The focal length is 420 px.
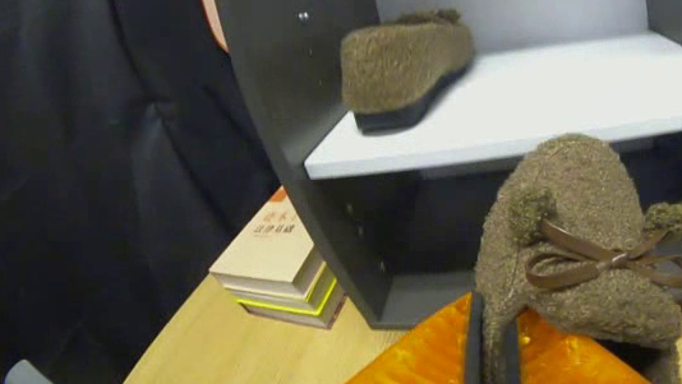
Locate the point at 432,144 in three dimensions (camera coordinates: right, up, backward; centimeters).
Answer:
(6.1, 3.6, -27.5)

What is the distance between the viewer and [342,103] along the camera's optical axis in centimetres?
37.4

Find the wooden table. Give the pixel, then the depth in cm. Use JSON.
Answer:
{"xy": [221, 376], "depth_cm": 52.4}

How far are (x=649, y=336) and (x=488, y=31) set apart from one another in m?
0.442

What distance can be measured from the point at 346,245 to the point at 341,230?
0.017 metres

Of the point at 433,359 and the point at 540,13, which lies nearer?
the point at 433,359

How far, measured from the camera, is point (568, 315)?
0.107 metres

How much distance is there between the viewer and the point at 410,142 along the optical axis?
0.942ft

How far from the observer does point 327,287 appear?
1.826ft

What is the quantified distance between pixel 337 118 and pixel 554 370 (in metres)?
0.308

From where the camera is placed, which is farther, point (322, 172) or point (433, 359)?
point (322, 172)

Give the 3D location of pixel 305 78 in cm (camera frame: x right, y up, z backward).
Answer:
(-3.1, 10.1, -32.5)

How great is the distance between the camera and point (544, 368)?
9.3 cm

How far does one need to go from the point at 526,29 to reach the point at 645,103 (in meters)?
0.245

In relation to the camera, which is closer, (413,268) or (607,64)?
(607,64)

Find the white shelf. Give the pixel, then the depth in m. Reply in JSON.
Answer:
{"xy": [579, 109], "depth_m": 0.251}

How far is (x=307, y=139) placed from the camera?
323 mm

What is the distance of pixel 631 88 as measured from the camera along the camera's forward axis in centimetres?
25.0

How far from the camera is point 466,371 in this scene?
0.097m
